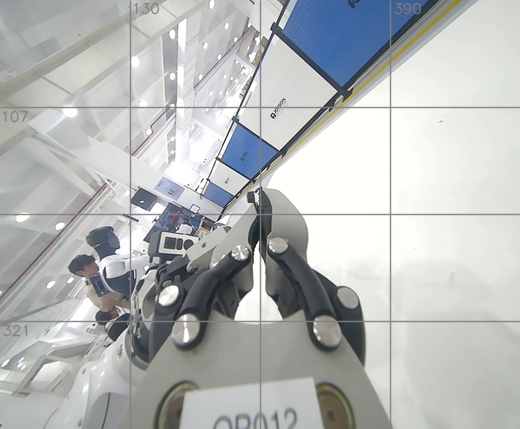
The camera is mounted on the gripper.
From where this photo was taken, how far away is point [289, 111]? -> 2.61 m
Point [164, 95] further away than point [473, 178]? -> yes
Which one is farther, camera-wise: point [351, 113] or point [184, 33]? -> point [184, 33]
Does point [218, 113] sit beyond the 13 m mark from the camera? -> no
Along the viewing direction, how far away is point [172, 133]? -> 6.47 m
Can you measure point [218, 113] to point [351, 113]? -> 7.05 m
